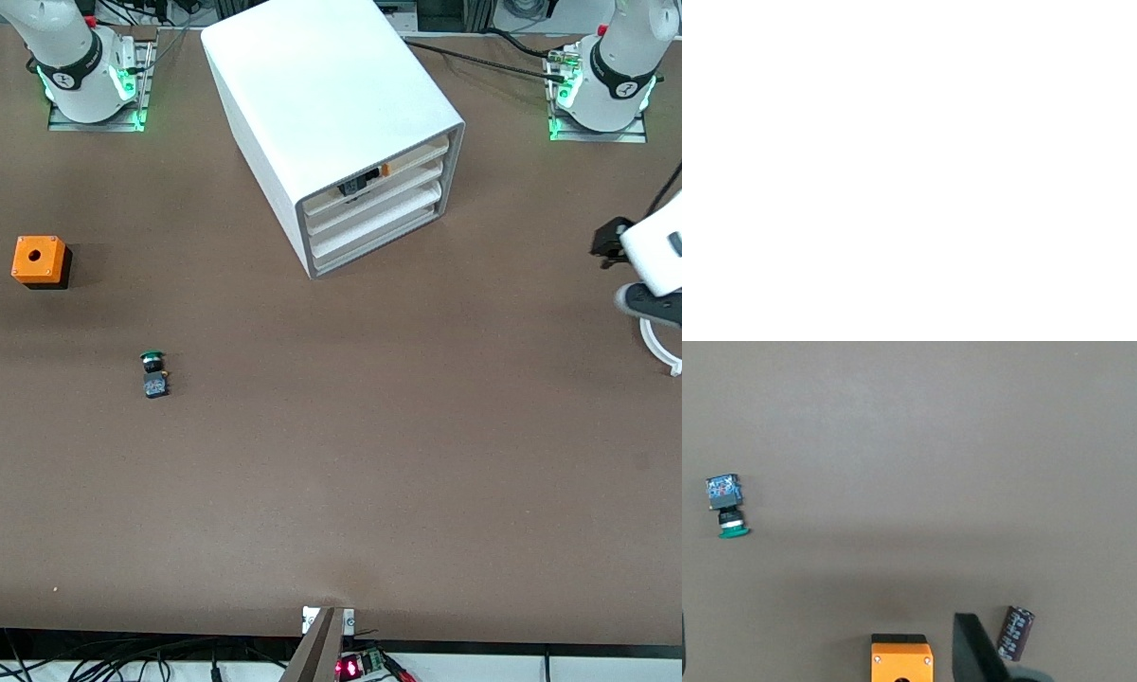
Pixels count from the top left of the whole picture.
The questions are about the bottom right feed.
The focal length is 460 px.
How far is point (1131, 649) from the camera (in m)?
0.59
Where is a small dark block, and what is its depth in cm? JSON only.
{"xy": [1015, 632], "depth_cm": 57.0}
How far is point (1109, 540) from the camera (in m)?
0.59
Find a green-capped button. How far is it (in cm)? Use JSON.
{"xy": [726, 508], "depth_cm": 57.8}
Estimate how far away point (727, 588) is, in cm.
60.2
